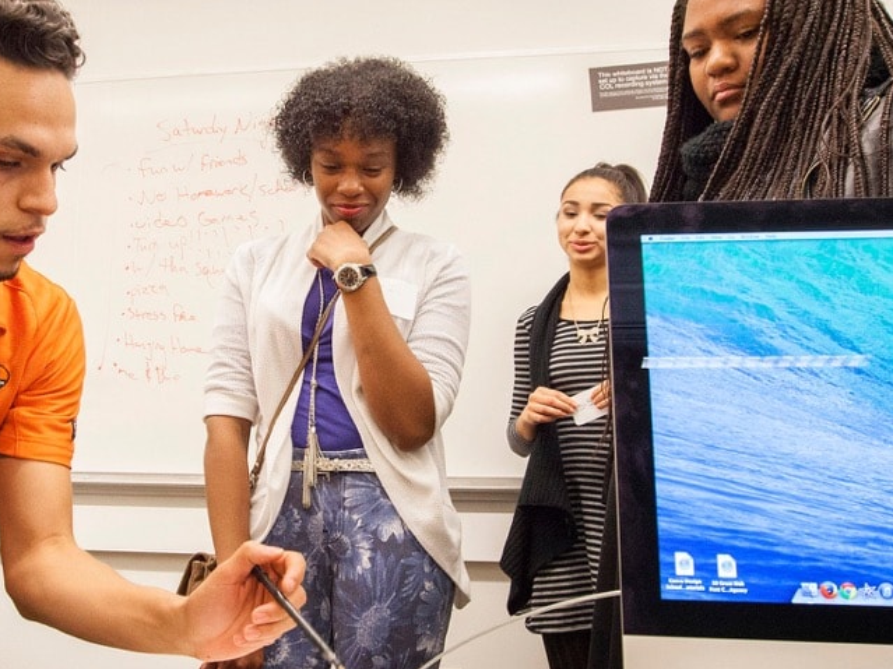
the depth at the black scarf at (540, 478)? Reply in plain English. The range from the camera to the black scarf at (540, 478) is 1.85 metres.
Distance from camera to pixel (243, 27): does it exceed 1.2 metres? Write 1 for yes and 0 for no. 1
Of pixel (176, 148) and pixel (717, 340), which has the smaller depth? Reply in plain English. Of pixel (176, 148) and pixel (717, 340), the one in front from the camera's view is pixel (717, 340).
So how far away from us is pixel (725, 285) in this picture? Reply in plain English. The picture puts pixel (725, 285) at a depth of 0.65 metres.
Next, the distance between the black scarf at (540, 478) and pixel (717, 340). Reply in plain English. distance from the black scarf at (540, 478) to pixel (717, 340) is roughly 1.21 metres
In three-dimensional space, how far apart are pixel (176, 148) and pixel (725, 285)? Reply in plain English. Taking depth into account, pixel (176, 148) and pixel (725, 285) are 2.21 metres apart.
